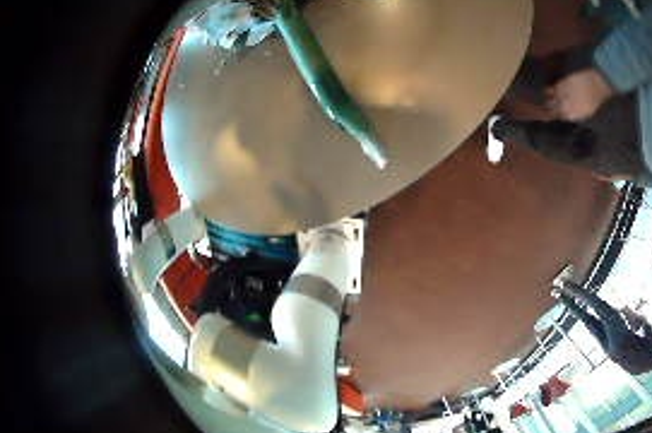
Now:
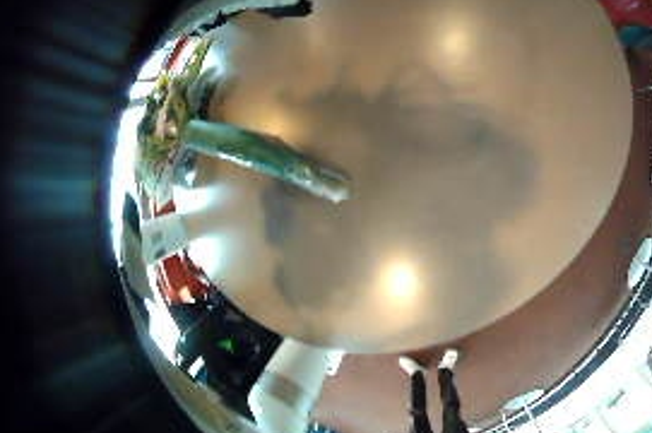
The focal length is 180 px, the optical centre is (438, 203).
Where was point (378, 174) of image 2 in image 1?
[356, 47]
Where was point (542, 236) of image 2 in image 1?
[476, 63]
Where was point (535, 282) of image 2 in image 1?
[486, 99]
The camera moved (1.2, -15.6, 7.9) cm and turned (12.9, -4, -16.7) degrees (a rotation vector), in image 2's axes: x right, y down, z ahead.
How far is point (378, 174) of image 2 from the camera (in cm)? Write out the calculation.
Same point in image 1: (356, 47)
Lens distortion: too large to triangulate
Depth: about 14.3 cm
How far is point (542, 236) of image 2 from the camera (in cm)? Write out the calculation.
Same point in image 1: (476, 63)
Lens distortion: too large to triangulate
Depth: about 16.5 cm
